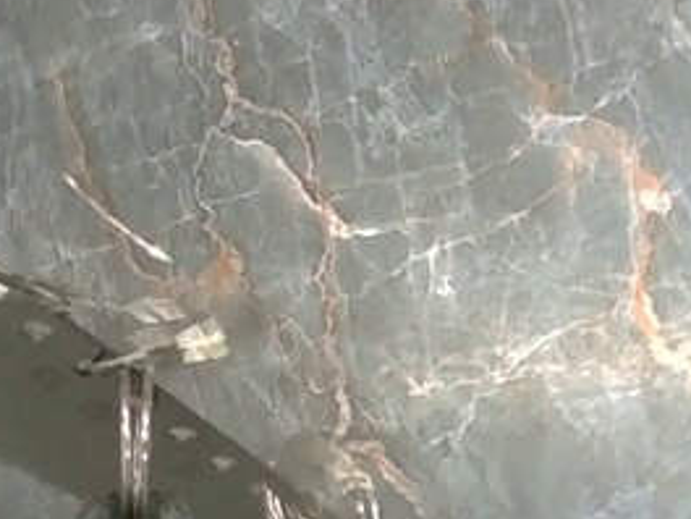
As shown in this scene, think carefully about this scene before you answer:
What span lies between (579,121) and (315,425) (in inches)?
3.43

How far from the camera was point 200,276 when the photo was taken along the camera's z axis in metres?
0.250

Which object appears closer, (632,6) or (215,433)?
(215,433)

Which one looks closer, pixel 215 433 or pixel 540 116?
pixel 215 433

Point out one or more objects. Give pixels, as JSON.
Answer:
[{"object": "keyring", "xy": [134, 436]}]

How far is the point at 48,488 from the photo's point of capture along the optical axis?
0.768ft

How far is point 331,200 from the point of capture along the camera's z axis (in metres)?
0.255

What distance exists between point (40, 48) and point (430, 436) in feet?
0.430

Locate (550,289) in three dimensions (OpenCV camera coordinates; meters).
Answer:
(0.041, 0.007, 0.246)

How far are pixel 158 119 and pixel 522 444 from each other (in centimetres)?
10.9

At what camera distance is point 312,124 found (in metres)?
0.262

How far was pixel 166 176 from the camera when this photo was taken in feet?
0.849

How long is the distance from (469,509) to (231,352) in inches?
2.34

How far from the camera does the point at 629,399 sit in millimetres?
237

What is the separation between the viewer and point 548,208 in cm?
25.2

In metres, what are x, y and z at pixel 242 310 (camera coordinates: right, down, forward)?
(-0.023, 0.011, 0.247)

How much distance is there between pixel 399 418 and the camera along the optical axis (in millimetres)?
237
